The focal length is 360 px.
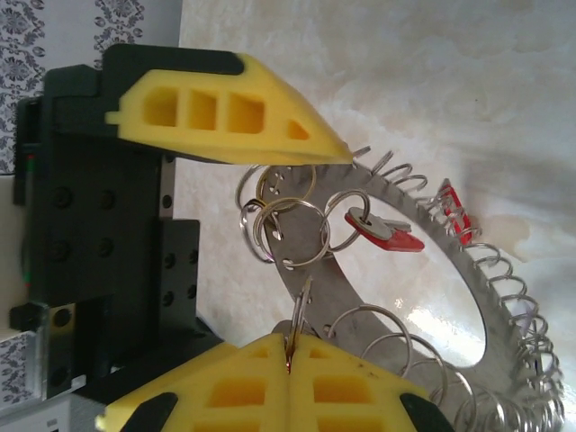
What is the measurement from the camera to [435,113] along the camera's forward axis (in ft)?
0.861

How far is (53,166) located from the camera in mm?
99

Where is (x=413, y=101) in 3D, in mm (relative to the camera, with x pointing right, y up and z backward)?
(97, 92, -274)

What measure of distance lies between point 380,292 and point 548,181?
0.151 m

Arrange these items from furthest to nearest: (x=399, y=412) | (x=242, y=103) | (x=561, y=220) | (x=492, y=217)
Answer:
1. (x=492, y=217)
2. (x=561, y=220)
3. (x=242, y=103)
4. (x=399, y=412)

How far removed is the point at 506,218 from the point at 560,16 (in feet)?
0.398

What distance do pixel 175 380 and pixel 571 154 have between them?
0.785 ft

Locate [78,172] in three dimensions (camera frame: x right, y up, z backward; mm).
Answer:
(-63, 14, -106)

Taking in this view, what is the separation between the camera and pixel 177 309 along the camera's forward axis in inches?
5.83

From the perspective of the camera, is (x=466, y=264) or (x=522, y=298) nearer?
(x=522, y=298)

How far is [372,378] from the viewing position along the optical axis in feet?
0.223

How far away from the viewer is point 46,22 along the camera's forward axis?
19.36 inches

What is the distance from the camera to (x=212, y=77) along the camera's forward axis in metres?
0.093

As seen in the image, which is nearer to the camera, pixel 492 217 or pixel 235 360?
pixel 235 360

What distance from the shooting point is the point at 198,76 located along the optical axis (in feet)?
0.305

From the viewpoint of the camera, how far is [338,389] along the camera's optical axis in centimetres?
7.1

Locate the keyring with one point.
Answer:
(468, 270)

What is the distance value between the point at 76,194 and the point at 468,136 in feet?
0.793
